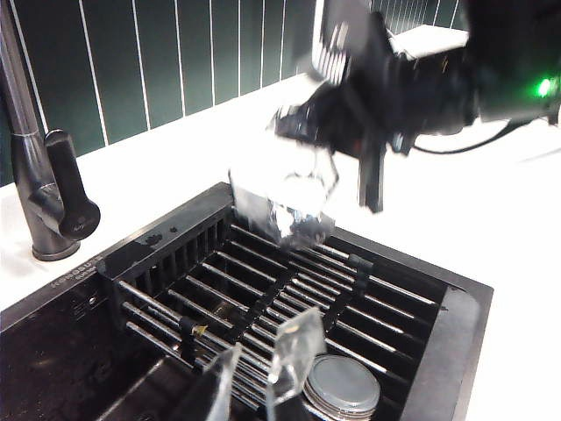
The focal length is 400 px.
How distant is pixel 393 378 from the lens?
42.2 cm

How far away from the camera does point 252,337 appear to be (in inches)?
17.91

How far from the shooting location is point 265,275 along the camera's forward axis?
541 millimetres

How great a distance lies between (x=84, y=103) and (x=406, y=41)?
128.7 cm

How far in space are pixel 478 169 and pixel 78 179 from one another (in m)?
0.648

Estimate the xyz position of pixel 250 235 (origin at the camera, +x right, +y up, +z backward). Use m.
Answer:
(-0.054, -0.034, -0.568)

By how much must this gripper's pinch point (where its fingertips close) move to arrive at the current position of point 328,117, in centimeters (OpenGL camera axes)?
(4.0, 10.9, -20.6)

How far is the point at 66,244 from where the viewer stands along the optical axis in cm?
43.8

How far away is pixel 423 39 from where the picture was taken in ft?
4.964

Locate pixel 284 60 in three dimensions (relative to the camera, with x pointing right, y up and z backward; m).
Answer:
(-0.008, 0.331, -0.876)

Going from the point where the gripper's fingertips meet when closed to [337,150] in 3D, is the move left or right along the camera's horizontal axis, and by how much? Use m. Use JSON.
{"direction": "right", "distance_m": 0.046}

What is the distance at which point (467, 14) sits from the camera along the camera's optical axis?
9.78 inches

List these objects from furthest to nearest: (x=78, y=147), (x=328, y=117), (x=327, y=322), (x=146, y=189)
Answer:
(x=146, y=189), (x=78, y=147), (x=327, y=322), (x=328, y=117)

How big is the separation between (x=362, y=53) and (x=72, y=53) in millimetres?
390

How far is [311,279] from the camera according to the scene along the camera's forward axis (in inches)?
21.14

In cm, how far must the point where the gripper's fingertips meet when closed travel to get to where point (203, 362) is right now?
34.0

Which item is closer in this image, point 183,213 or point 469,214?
point 183,213

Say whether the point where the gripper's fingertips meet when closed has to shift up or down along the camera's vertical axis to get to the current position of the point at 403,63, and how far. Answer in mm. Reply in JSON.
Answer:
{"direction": "up", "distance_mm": 138}

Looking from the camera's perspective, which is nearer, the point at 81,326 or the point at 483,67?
the point at 483,67

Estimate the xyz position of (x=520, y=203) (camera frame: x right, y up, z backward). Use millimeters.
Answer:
(371, 14, -640)

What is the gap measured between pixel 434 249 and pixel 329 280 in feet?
0.468

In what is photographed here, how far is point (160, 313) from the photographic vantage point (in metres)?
0.411

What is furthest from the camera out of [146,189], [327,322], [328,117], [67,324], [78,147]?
[146,189]

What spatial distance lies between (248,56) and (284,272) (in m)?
0.441

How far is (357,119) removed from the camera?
10.83 inches

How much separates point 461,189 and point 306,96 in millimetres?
442

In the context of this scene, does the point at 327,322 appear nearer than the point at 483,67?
No
